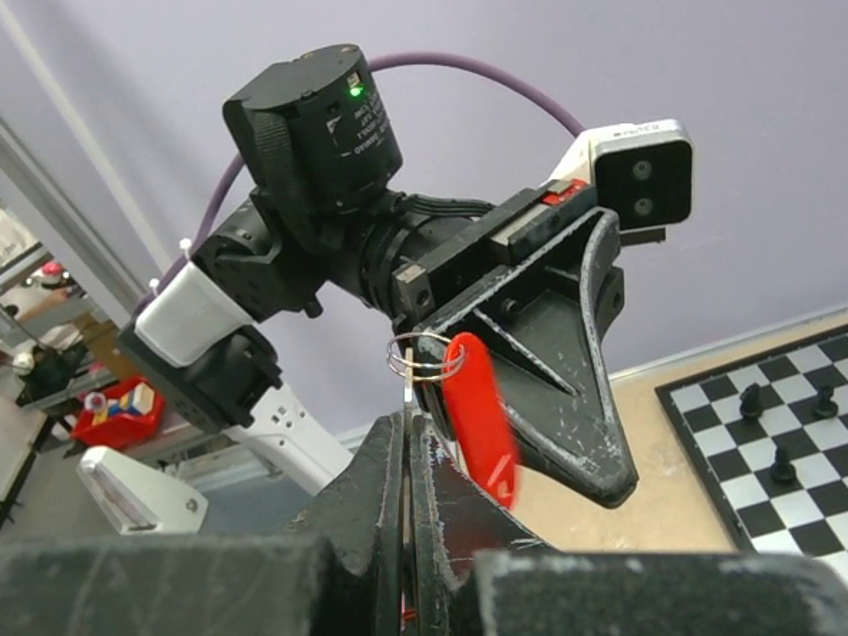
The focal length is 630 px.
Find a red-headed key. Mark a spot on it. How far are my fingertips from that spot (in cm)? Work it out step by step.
Where the fingertips would meet: at (405, 463), depth ≈ 14.8 cm
Red-headed key: at (471, 391), depth ≈ 19.4 cm
Forward = object depth - fingertip depth = 19.4 - 14.8 = 4.6 cm
Right of the fingertips ≈ 2.0 cm
Down from the fingertips ≈ -1.4 cm
Distance = √(forward² + right² + down²) = √(4.6² + 2.0² + (-1.4)²) = 5.2 cm
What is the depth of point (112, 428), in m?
1.271
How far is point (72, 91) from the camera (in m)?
0.673
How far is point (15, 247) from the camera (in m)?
1.551
